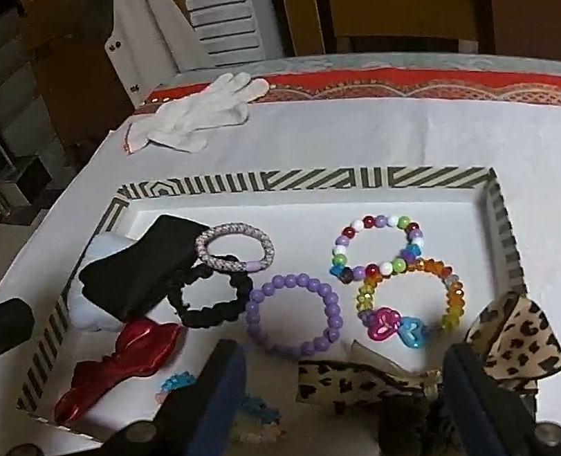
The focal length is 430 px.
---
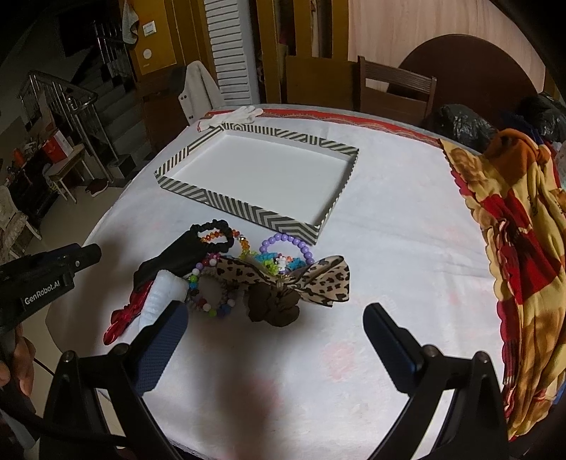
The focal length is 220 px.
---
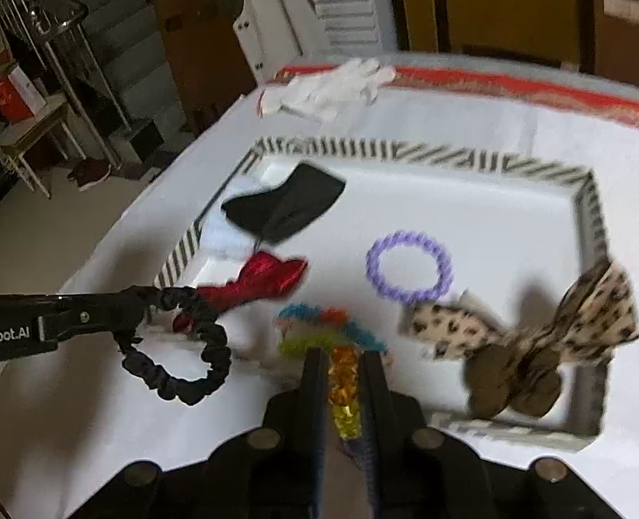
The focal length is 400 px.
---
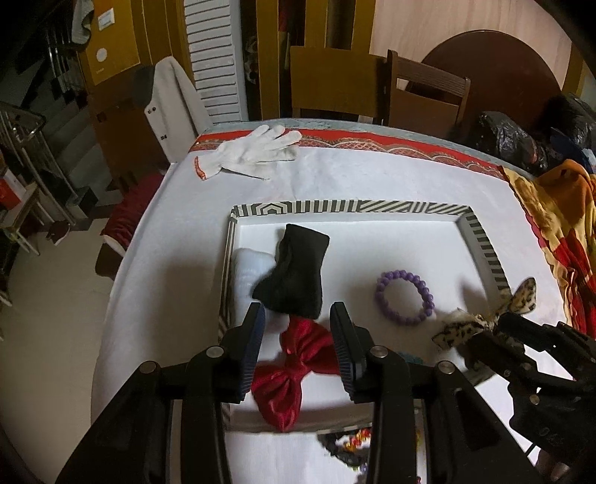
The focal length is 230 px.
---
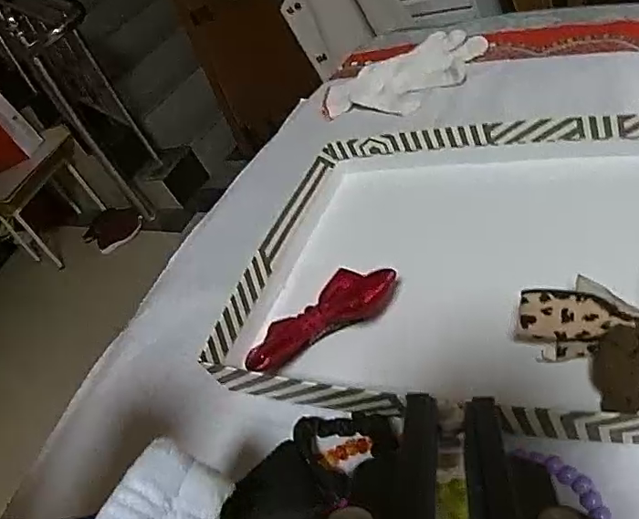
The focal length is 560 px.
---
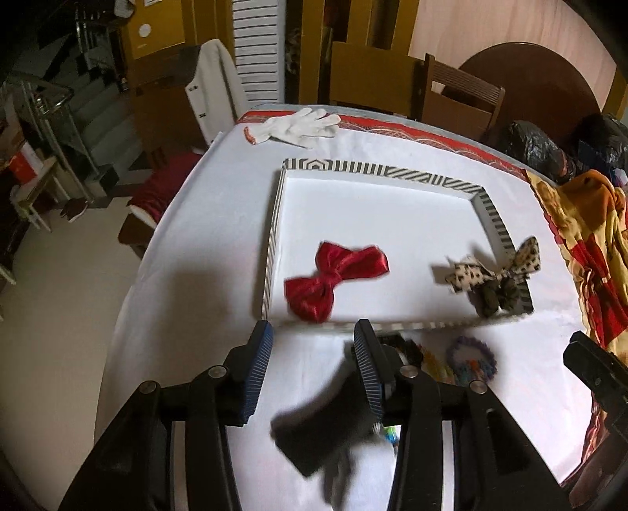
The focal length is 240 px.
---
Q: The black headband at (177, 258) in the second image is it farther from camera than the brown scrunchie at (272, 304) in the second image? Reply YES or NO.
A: YES
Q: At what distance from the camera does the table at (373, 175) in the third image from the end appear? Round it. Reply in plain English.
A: I'd say 34 cm.
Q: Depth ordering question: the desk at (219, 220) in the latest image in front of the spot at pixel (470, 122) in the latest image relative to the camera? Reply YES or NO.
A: YES
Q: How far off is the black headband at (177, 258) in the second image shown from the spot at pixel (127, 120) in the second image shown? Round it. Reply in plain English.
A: I'd say 279 cm.
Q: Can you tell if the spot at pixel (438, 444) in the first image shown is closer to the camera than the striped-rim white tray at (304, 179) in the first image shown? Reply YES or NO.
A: YES
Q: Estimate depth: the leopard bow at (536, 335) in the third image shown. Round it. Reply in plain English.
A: 21 cm or so.
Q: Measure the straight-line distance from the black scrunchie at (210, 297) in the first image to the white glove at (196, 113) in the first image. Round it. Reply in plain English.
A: That's roughly 27 cm.
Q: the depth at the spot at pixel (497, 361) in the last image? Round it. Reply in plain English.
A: Close to 22 cm.
